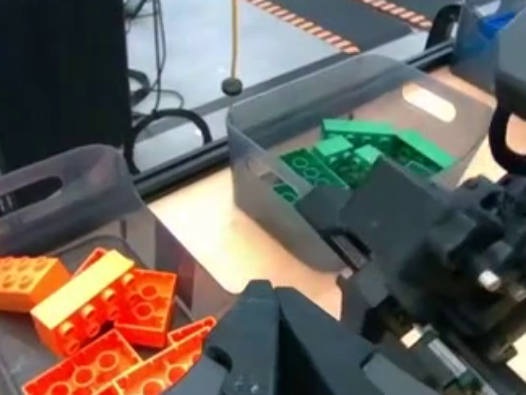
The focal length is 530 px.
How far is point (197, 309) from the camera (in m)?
0.35
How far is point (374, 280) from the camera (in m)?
0.24
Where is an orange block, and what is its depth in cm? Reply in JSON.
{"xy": [15, 282], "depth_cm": 33.8}
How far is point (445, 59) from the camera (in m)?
0.63
